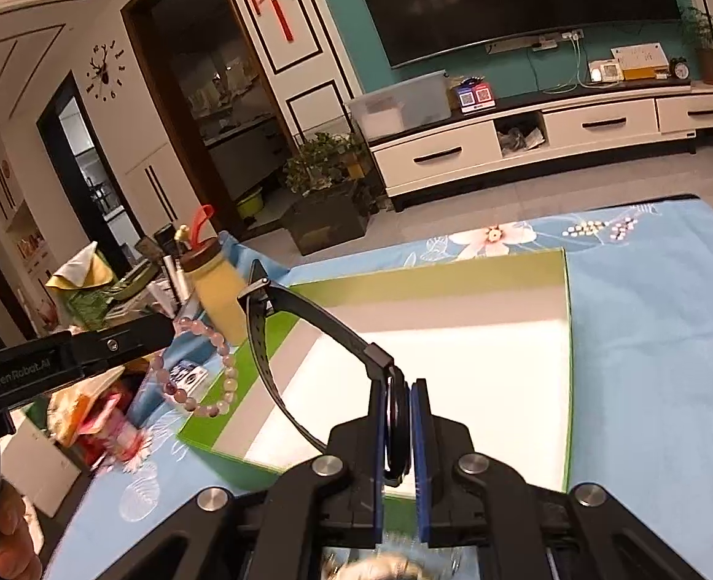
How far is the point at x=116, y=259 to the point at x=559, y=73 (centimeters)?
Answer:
409 centimeters
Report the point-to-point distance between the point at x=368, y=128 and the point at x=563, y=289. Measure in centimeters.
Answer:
166 centimeters
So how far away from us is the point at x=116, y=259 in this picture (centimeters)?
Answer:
338 centimeters
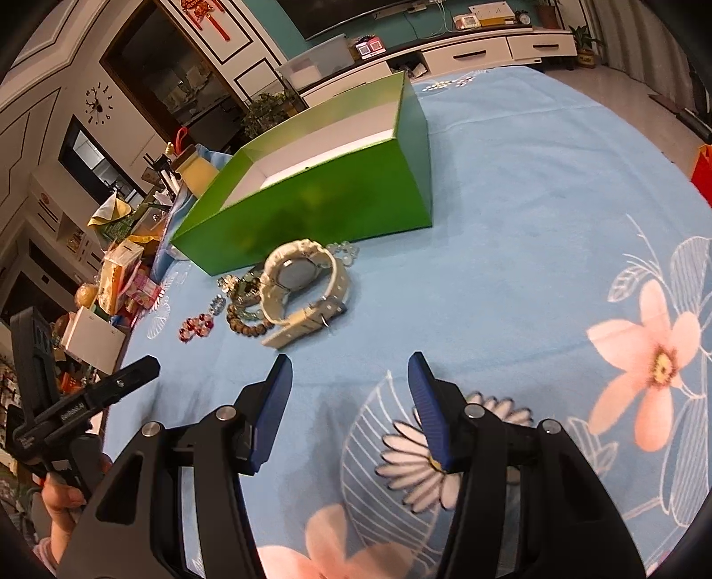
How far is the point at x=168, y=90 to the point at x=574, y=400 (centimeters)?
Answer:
475 centimeters
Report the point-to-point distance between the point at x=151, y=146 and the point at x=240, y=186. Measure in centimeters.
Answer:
272 centimeters
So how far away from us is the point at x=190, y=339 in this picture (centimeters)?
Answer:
26 centimeters
